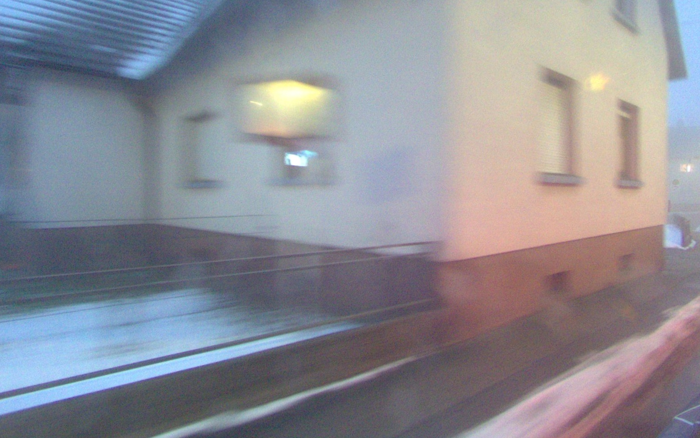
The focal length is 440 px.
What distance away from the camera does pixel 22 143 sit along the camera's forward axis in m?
8.79

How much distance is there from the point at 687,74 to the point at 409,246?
348 inches

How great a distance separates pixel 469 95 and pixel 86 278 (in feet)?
25.8

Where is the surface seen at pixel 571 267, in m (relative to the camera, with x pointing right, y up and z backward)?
(3.06, -0.64, -6.30)

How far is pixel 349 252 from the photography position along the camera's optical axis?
553 cm

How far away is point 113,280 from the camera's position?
7922 mm

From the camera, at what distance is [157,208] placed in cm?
1054

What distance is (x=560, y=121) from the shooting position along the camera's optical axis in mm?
6300

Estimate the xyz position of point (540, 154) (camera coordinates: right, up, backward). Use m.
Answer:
(2.35, 0.77, -5.54)

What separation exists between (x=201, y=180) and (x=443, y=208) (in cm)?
591

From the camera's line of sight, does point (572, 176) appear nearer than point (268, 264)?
Yes

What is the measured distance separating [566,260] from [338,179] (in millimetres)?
3309

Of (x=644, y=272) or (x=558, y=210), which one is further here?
(x=644, y=272)

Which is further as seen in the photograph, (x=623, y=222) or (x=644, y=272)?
(x=644, y=272)

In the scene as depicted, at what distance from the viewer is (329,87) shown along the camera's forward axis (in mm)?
3392

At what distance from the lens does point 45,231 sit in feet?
30.0

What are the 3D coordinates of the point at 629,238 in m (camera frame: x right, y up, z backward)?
(4.89, -0.32, -7.96)

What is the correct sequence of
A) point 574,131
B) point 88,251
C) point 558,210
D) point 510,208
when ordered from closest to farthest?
1. point 510,208
2. point 558,210
3. point 574,131
4. point 88,251

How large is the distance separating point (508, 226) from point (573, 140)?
7.64 ft

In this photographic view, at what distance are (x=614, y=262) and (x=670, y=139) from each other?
390 centimetres

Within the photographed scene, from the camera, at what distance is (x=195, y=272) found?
28.4 ft

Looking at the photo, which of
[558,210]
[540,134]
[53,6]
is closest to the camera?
[53,6]

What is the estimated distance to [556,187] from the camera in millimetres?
5876
